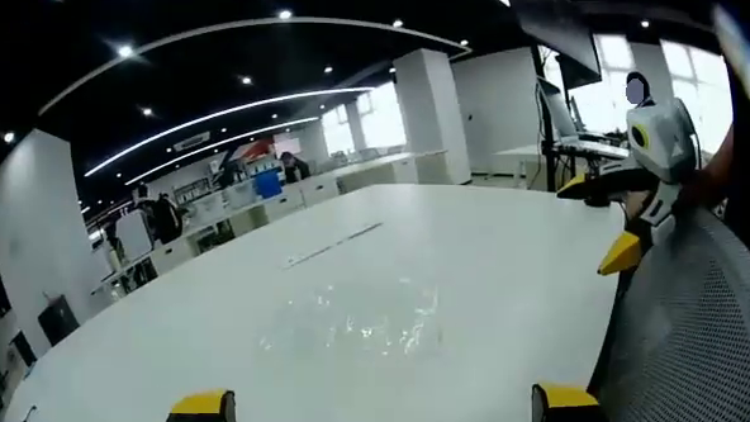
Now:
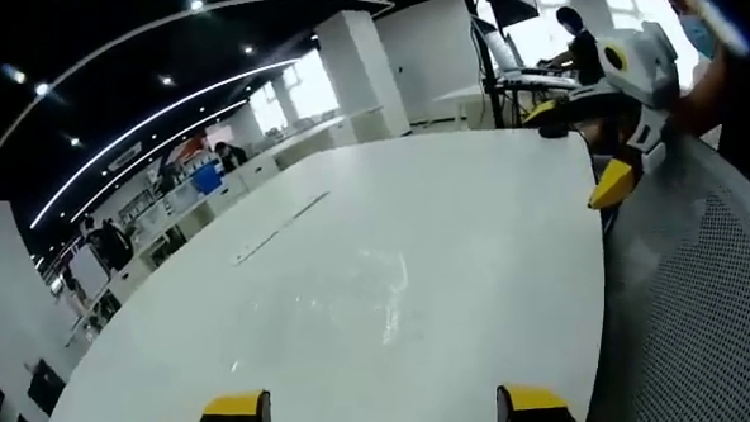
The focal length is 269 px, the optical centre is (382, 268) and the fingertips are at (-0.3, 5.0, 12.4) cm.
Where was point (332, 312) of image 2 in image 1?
[364, 326]
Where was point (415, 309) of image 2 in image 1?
[438, 334]
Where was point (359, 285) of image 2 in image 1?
[393, 307]
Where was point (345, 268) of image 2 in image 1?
[383, 290]
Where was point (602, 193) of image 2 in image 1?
[610, 261]
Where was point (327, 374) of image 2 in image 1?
[345, 376]
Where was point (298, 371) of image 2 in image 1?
[318, 371]
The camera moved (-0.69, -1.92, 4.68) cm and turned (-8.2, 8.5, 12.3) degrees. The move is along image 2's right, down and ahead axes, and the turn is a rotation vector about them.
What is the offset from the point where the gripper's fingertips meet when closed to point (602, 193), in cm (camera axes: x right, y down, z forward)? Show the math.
In image 1: (610, 261)
Lens distortion: significant, but it mostly cancels in the depth
With the camera's turn undone = (610, 261) rotated by (8.2, -8.5, -12.3) degrees = (544, 184)
Shift in x = 544 - 602 = -58 px
Pixels from centre = 544 - 382 = 162 px
Depth = (focal length * move right - pixels from centre * move ahead) / shift = (269 * (-0.69) - 162 * 4.68) / (-58) = (-185.61 - 758.16) / (-58) = -943.77 / (-58) = 16.3 cm
Right of the camera ≈ 18.6 cm
Down from the camera ≈ -6.3 cm
Offset = (right, down, depth) - fingertips = (18.6, -6.3, 16.3) - (-0.3, 5.0, 12.4) = (18.9, -11.3, 3.9) cm
Would closing now pinch that exact spot? no
